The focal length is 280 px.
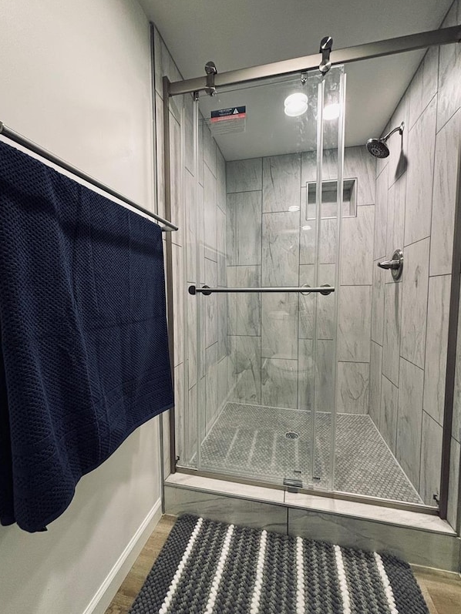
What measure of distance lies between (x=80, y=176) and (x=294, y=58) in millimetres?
1177

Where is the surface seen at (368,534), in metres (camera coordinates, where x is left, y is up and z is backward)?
(-0.56, -0.92, -1.10)

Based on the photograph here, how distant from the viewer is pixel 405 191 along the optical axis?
1.62 metres

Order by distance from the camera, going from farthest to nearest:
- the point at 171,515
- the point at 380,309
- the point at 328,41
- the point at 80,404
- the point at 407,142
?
the point at 380,309 → the point at 407,142 → the point at 171,515 → the point at 328,41 → the point at 80,404

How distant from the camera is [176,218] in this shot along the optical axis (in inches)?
53.7

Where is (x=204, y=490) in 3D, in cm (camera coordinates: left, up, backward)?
(12, -85, -126)

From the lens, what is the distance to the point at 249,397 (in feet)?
5.13

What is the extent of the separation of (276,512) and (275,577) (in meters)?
0.23

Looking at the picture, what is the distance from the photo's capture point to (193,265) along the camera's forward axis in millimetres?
1419

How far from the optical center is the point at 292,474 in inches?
51.5

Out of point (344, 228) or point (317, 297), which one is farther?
point (344, 228)

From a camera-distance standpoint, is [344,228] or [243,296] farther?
[344,228]

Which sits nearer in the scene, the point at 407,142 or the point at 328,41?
the point at 328,41

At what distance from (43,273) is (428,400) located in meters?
1.56

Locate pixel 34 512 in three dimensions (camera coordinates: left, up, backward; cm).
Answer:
(38, -40, -53)

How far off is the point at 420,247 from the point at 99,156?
1.49m

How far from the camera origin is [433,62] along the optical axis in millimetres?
1287

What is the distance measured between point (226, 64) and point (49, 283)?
146 cm

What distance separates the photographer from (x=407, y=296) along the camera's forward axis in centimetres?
158

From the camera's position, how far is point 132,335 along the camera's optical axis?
90 centimetres

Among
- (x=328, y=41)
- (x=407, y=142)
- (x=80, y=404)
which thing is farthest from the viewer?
(x=407, y=142)

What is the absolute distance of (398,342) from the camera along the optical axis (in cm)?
170

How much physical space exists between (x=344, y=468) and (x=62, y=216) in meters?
1.72
